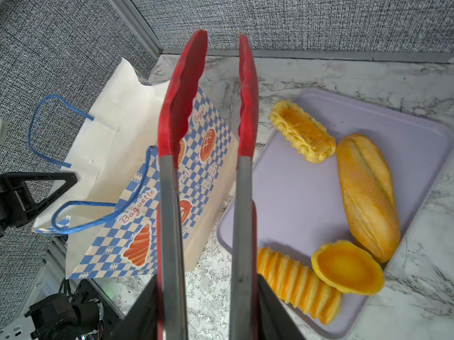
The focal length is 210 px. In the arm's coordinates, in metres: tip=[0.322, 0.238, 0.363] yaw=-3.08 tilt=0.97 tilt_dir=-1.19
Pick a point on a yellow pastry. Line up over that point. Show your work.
Yellow pastry: pixel (309, 138)
Spot straight below the gripper: (206, 286)
Gap right in the picture ≈ 0.083 m
Gap up in the picture ≈ 0.217 m
Picture right, in the arm's axes = (cos(yaw), sin(yaw)) = (cos(-3.08), sin(-3.08)) = (-0.998, -0.062)
Picture up, in the arm's axes = (-sin(yaw), cos(yaw)) = (0.062, -0.998)
Move = gap right · picture right + gap up · picture up = 0.083 · (-0.998, -0.062) + 0.217 · (0.062, -0.998) = (-0.069, -0.222) m
Goal = tip + move = (0.322, 0.238) + (-0.069, -0.222) = (0.253, 0.016) m
Length of the move = √((-0.069)² + (-0.222)²) = 0.232 m
Already lined up (within 0.02 m)? 0.232 ≥ 0.02, so no
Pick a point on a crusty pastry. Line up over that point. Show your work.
Crusty pastry: pixel (365, 174)
Spot straight below the gripper: (206, 286)
Gap right in the picture ≈ 0.147 m
Gap up in the picture ≈ 0.132 m
Picture right, in the arm's axes = (cos(yaw), sin(yaw)) = (cos(-3.08), sin(-3.08)) = (-0.998, -0.062)
Picture up, in the arm's axes = (-sin(yaw), cos(yaw)) = (0.062, -0.998)
Move = gap right · picture right + gap up · picture up = 0.147 · (-0.998, -0.062) + 0.132 · (0.062, -0.998) = (-0.139, -0.141) m
Goal = tip + move = (0.322, 0.238) + (-0.139, -0.141) = (0.183, 0.097) m
Length of the move = √((-0.139)² + (-0.141)²) = 0.198 m
Already lined up (within 0.02 m)? 0.198 ≥ 0.02, so no
